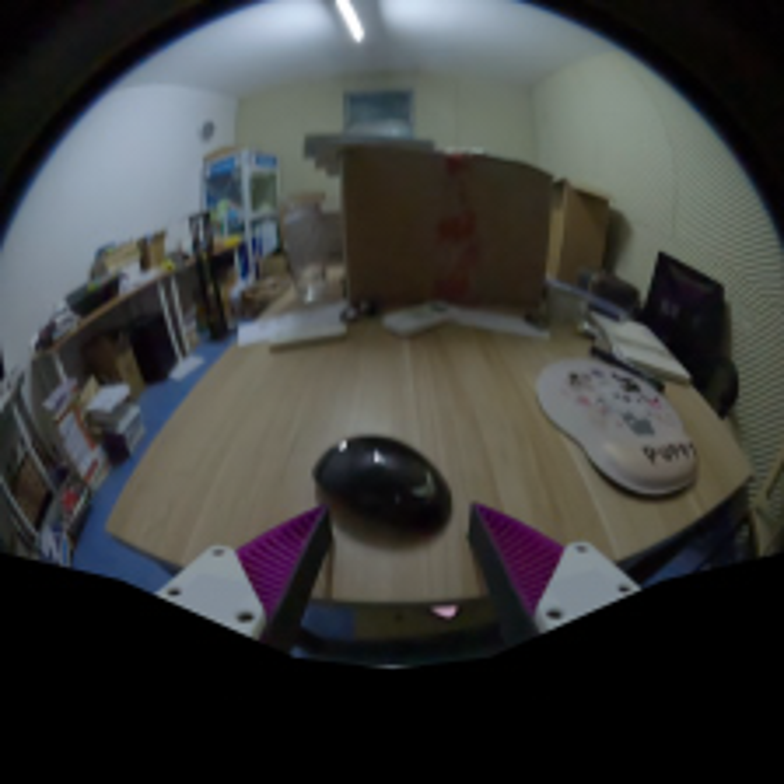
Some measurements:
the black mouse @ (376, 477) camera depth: 20.1 centimetres
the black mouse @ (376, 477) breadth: 5.6 centimetres
